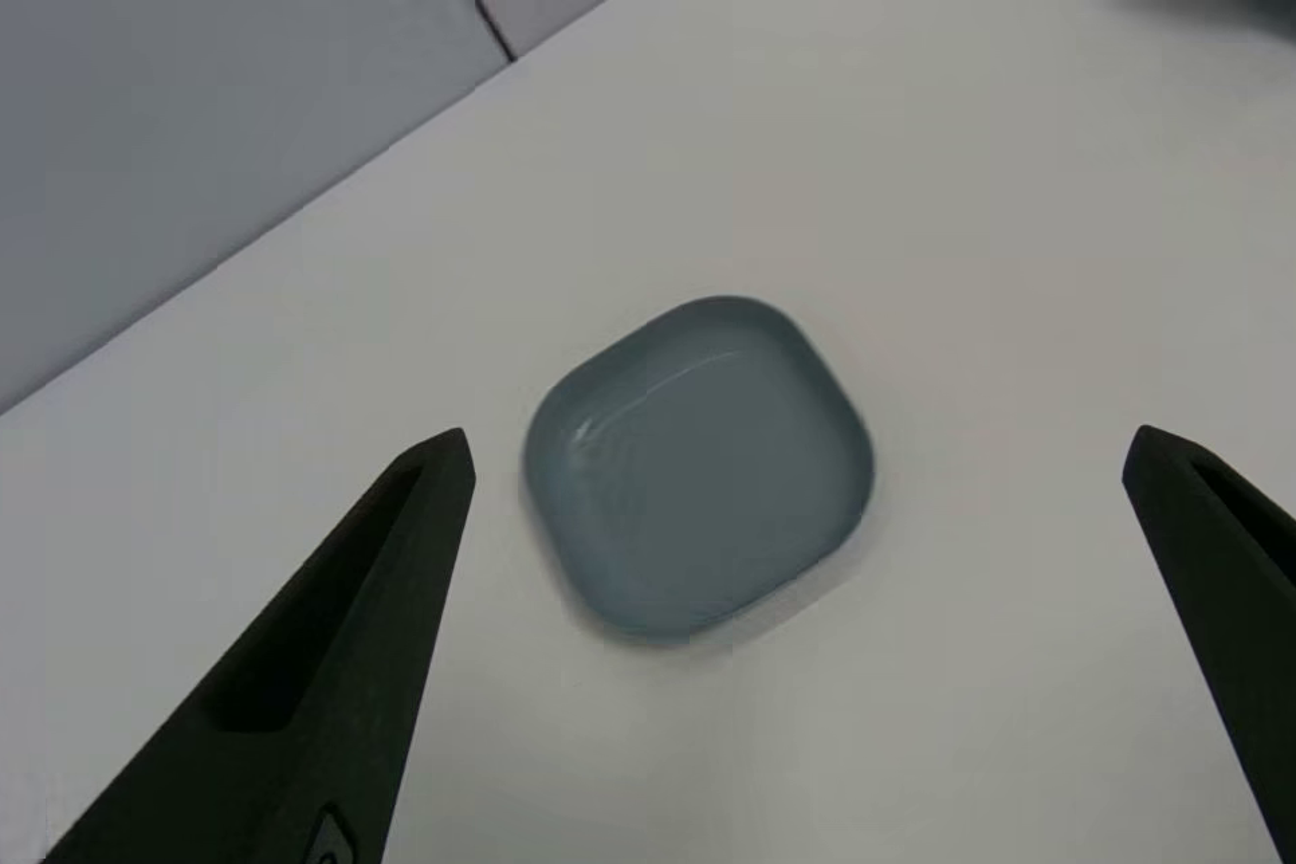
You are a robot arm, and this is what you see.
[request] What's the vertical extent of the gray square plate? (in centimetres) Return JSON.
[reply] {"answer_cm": 1.6}
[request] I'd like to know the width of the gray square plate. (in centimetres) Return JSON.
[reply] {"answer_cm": 13.7}
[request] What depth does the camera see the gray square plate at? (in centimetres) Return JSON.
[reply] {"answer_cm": 37.3}
